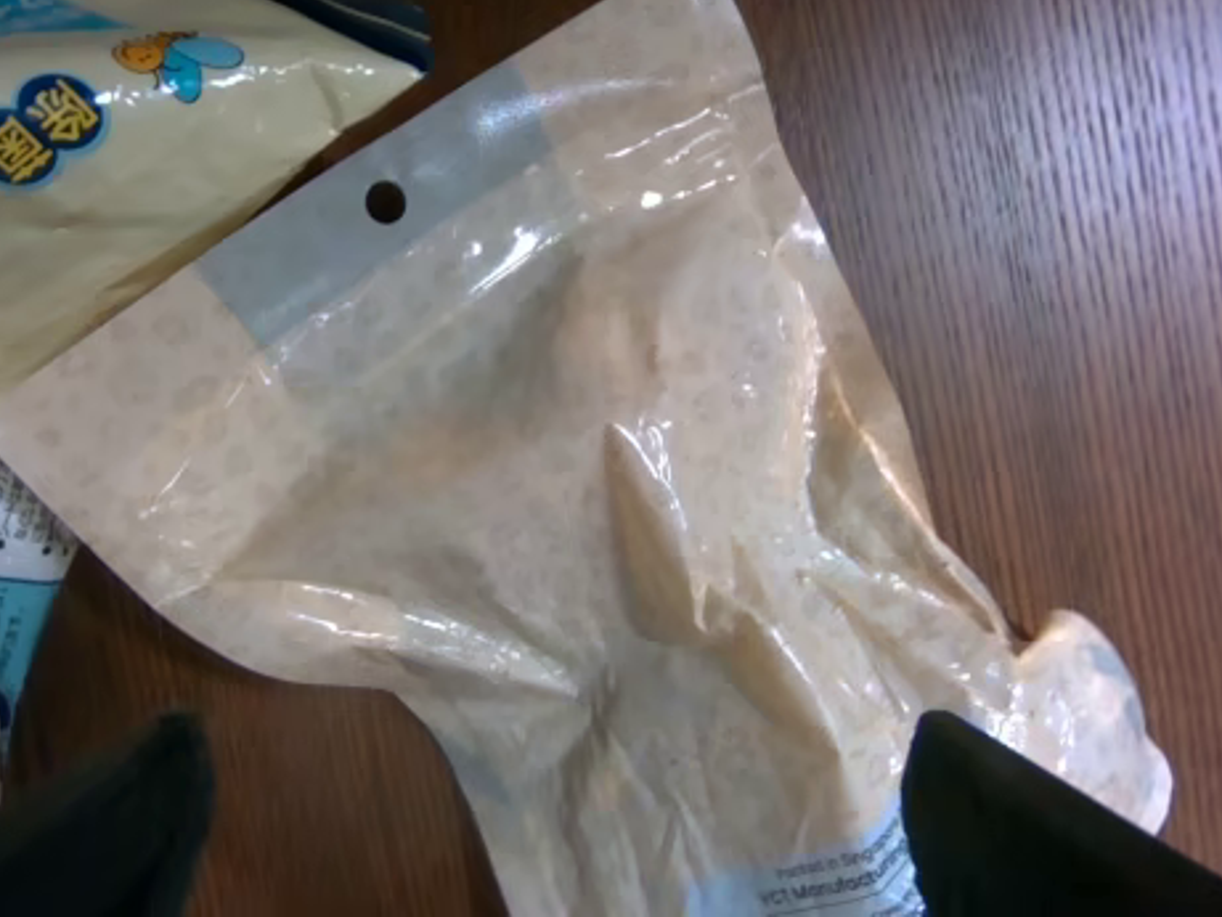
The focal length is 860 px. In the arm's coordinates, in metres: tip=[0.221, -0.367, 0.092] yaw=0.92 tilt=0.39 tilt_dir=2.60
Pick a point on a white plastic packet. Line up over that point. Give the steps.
White plastic packet: at (11, 131)
Spot straight below the gripper: (573, 587)
Gap right in the image ~ -0.092 m
Gap up in the image ~ 0.082 m
Image right, in the arm's axes = (cos(yaw), sin(yaw)) = (cos(0.92), sin(0.92)) = (0.606, 0.796)
Image up, in the arm's axes = (-sin(yaw), cos(yaw)) = (-0.796, 0.606)
Move = gap right * image right + gap up * image up = -0.092 * (0.606, 0.796) + 0.082 * (-0.796, 0.606) = (-0.121, -0.024) m
New position = tip + move = (0.221, -0.367) + (-0.121, -0.024) = (0.100, -0.391) m
Distance to move = sqrt((-0.121)**2 + (-0.024)**2) = 0.123 m
Lined up to begin with (within 0.02 m)? 0.123 >= 0.02, so no
